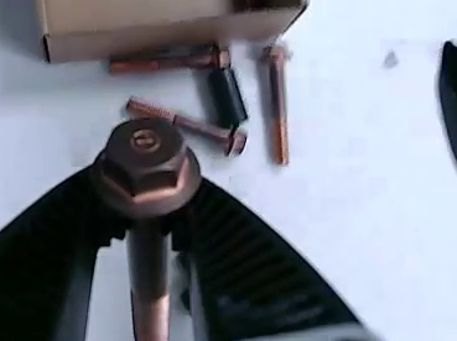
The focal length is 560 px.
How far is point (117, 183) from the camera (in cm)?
11.7
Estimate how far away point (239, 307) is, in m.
0.088
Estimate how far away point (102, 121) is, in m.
0.346
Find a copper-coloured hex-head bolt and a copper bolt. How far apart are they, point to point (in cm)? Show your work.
Copper-coloured hex-head bolt: pixel (275, 54), depth ~ 36.2 cm
Copper bolt: pixel (228, 140), depth ~ 34.5 cm
Gap in the image plane ~ 6.3 cm
Depth gap = 36.2 - 34.5 = 1.7 cm
Distance = sqrt(gap in the image plane**2 + depth gap**2) = sqrt(6.3**2 + 1.7**2) = 6.5 cm
